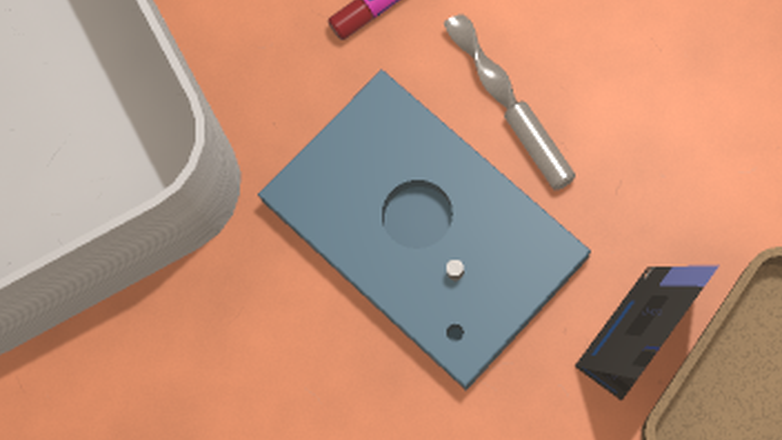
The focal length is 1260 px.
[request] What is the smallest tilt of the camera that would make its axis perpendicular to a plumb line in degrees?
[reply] 74
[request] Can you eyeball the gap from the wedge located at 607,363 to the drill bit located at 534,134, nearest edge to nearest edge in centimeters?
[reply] 4
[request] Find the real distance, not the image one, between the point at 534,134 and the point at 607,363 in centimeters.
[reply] 9
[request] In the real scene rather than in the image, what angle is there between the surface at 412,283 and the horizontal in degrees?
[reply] 0
